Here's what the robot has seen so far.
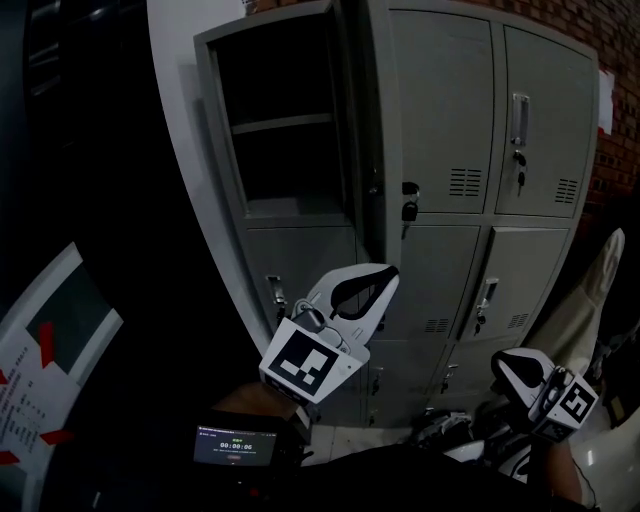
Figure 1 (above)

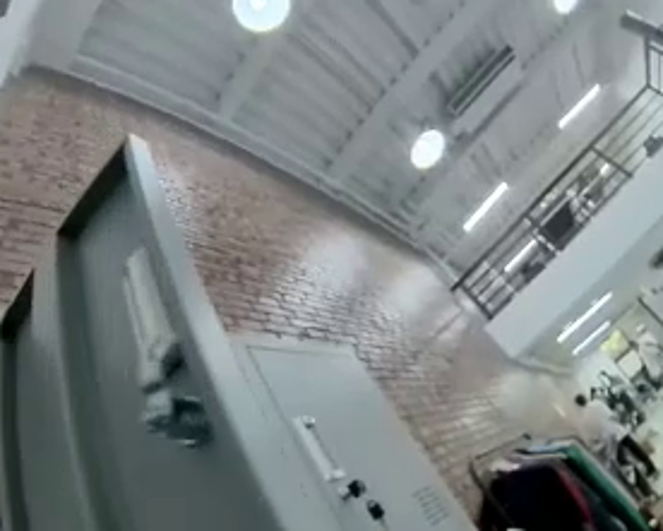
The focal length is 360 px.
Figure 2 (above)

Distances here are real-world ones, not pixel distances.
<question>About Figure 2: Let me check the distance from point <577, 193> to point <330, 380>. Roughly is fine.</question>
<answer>That's roughly 5.0 m.</answer>
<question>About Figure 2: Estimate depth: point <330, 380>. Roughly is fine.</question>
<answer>0.6 m.</answer>
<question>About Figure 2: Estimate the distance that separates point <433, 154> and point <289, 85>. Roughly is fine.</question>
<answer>Estimated: 1.8 m.</answer>
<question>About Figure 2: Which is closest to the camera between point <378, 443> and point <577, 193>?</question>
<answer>The closer one is point <378, 443>.</answer>
